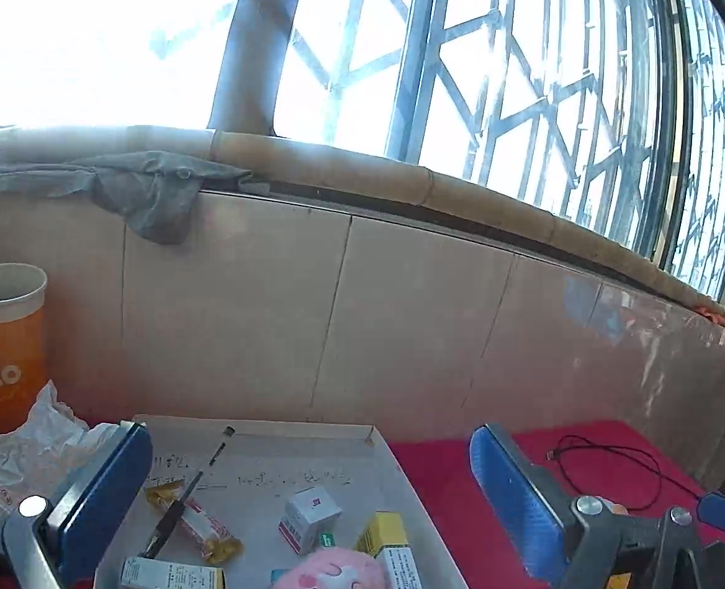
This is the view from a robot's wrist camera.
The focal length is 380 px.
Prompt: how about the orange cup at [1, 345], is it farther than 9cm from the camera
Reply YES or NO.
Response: YES

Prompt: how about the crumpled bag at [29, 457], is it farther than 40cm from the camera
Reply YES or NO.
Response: NO

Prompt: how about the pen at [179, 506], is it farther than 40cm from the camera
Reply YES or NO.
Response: NO

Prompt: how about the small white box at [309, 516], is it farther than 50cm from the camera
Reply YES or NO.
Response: NO

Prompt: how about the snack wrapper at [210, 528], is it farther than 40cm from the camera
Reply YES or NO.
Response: NO

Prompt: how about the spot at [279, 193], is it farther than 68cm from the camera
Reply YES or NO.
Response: NO

